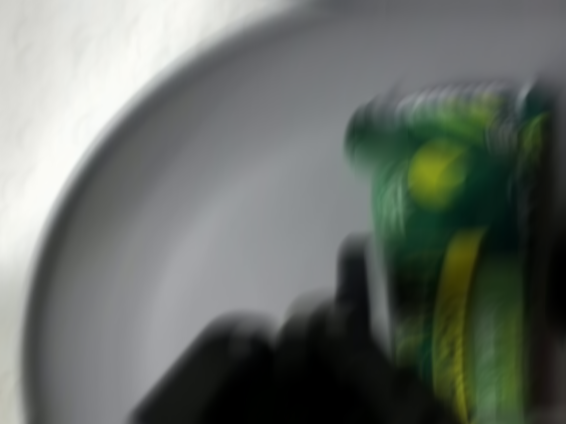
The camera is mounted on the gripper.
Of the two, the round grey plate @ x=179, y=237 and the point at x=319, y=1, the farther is the round grey plate @ x=179, y=237.
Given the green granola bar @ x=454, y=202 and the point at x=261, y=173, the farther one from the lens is the point at x=261, y=173.
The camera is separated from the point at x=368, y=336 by eleven centimetres.
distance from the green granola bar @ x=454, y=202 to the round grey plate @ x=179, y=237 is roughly nine centimetres
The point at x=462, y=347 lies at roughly sixteen centimetres from the camera.
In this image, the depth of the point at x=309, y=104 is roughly seventeen centimetres.
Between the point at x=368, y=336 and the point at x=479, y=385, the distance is six centimetres.
